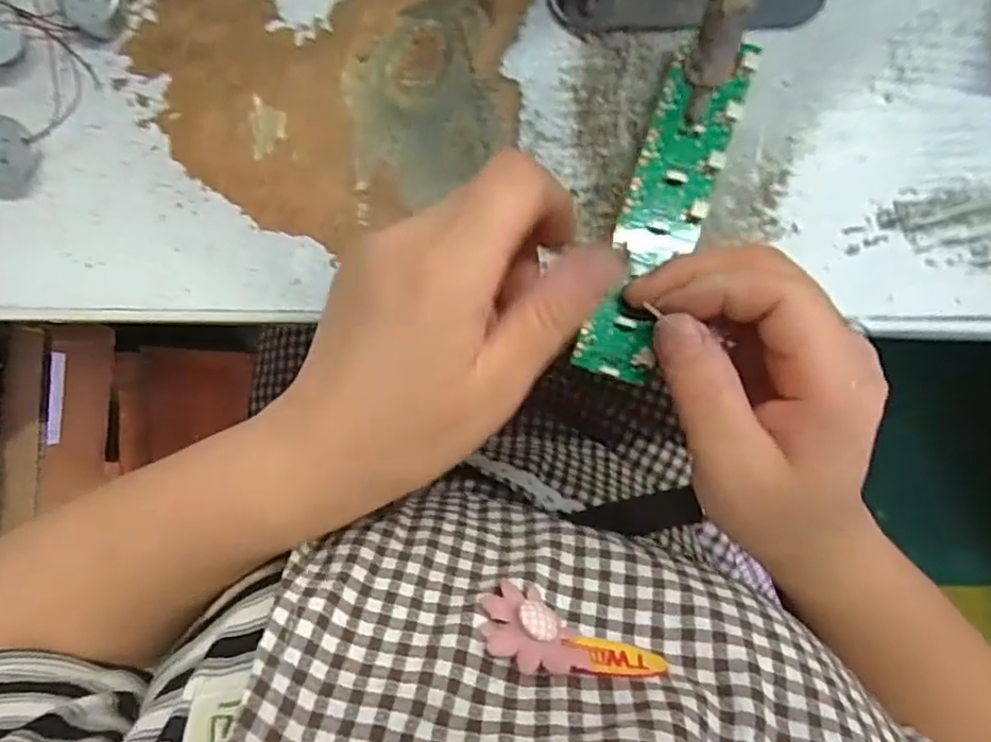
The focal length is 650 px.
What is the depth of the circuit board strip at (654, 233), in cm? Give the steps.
Endpoints: (745, 44), (632, 384)
Actual size ≈ 13.8 cm
Size in pixels = √((745 − 632)² + (384 − 44)²) = 358 px
Distance from the camera = focal length × actual size ÷ size in pixels = 650 × 13.8 ÷ 358 = 25.1 cm
